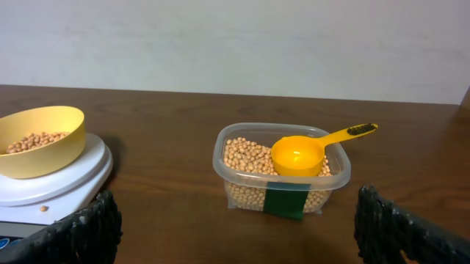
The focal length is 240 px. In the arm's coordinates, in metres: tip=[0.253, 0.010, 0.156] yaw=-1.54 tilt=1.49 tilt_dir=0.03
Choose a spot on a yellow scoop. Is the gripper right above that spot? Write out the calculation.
Yellow scoop: pixel (297, 151)
Spot straight below the gripper: below the picture
Error right in the picture ≈ 0.082 m
Error up in the picture ≈ 0.182 m
Picture right, in the arm's axes = (cos(yaw), sin(yaw)) = (cos(-1.54), sin(-1.54)) = (0.031, -1.000)
Picture up, in the arm's axes = (-sin(yaw), cos(yaw)) = (1.000, 0.031)
Move = error right × picture right + error up × picture up = 0.082 × (0.031, -1.000) + 0.182 × (1.000, 0.031) = (0.185, -0.076) m
Target = tip + move = (0.253, 0.010) + (0.185, -0.076) = (0.438, -0.066) m
Distance to move = √(0.185² + (-0.076)²) = 0.200 m
Lined up (within 0.02 m)? 0.200 ≥ 0.02, so no
